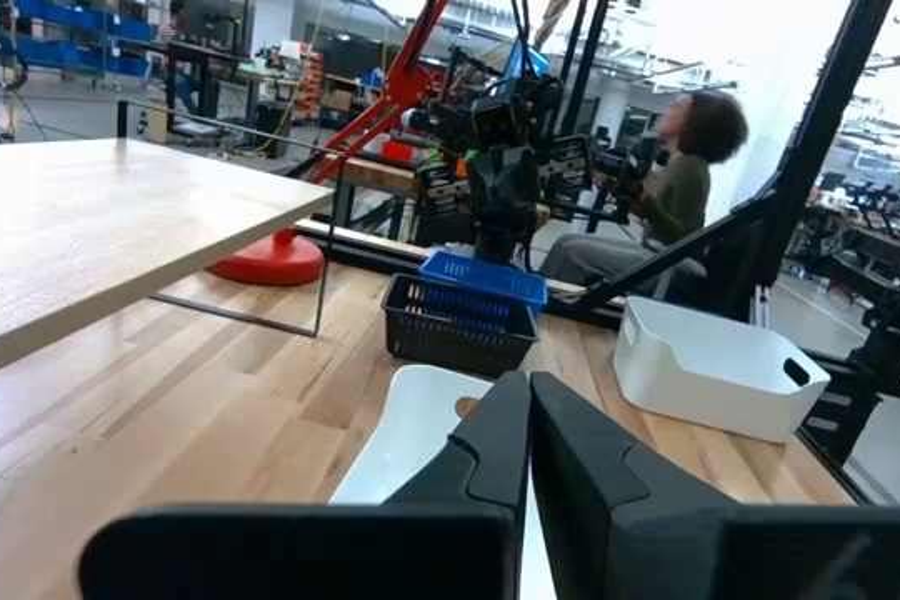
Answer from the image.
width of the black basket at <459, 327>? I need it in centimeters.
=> about 14.7 centimeters
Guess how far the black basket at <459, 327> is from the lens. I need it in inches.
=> about 20.9 inches
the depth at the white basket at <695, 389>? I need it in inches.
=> about 21.4 inches
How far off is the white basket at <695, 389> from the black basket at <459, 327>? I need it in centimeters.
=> about 24.7 centimeters
